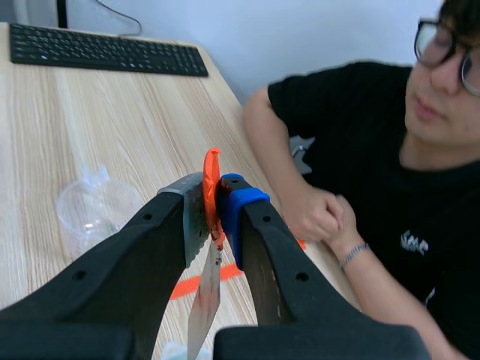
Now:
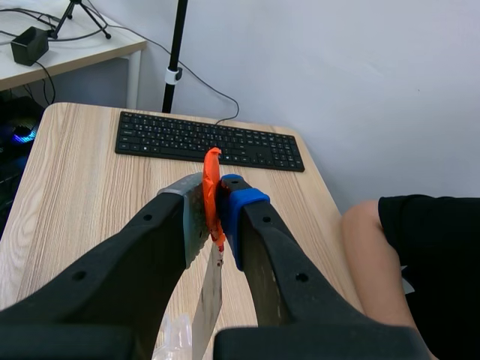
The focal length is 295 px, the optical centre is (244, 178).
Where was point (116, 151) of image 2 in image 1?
[11, 61]
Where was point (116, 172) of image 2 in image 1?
[16, 79]
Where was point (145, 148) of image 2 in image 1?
[43, 57]
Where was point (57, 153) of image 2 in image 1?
out of view
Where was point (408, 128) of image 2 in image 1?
[292, 28]
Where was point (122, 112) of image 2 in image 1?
[11, 25]
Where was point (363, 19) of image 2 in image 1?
out of view
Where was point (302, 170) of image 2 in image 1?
[206, 75]
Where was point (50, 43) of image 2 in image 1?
out of view
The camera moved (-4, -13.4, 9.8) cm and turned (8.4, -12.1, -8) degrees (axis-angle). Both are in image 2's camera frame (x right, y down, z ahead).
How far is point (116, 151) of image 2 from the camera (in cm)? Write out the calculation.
In image 1: (11, 61)
Lens distortion: too large to triangulate
Depth: about 55.5 cm
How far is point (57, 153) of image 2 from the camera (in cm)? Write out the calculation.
In image 1: out of view, so can't triangulate
Depth: about 51.9 cm
